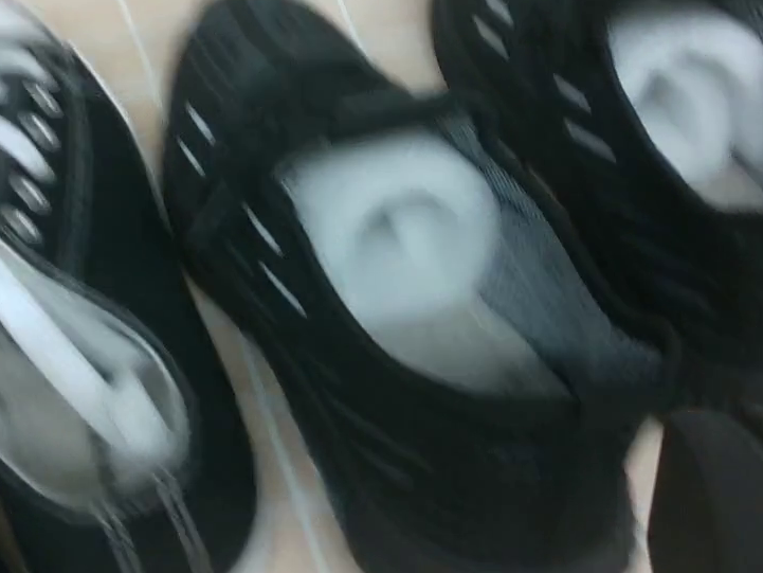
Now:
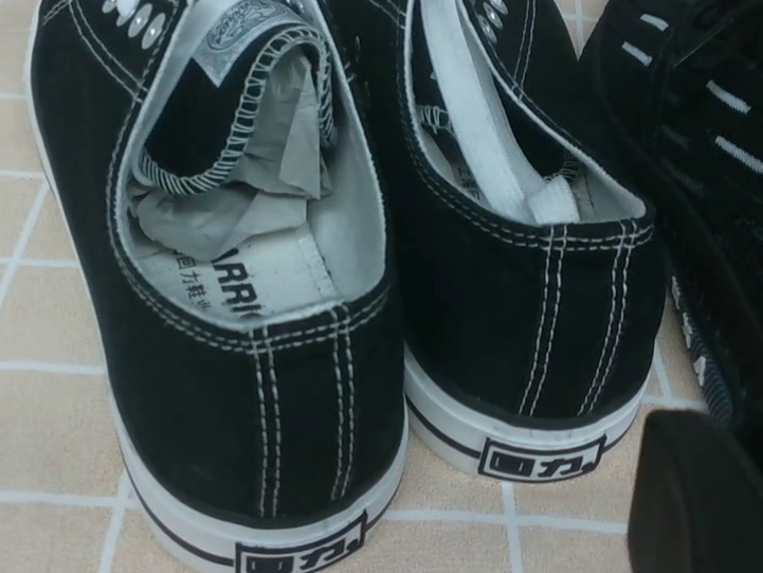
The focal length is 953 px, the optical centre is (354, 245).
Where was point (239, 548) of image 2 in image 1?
out of view
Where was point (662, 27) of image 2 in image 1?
[208, 137]
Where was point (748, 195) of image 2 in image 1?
[300, 328]
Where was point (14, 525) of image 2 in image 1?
out of view
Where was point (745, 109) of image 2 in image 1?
[277, 248]
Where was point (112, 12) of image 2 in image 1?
out of view
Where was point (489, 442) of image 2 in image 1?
out of view
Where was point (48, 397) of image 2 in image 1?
out of view
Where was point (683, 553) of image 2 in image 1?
on the gripper
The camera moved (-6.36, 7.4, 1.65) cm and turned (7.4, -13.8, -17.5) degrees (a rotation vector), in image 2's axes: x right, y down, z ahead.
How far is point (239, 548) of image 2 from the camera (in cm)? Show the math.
Match in image 1: out of view, so can't triangulate
Depth by eye ≈ 20.2 cm
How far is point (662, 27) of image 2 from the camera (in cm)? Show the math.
Match in image 1: (208, 137)
Lens distortion: small
Corrected for the turn = (208, 137) rotated by (-7.4, 13.8, 17.5) degrees = (456, 256)
Disparity in y = 256 − 27 = 229 px
Pixels from centre = 256 − 245 = 11 px
Depth = (focal length × move down − pixels from centre × move ahead) / disparity = (953 × 7.4 − 11 × 1.65) / 229 = (7052.2 − 18.15) / 229 = 7034.05 / 229 = 30.7 cm
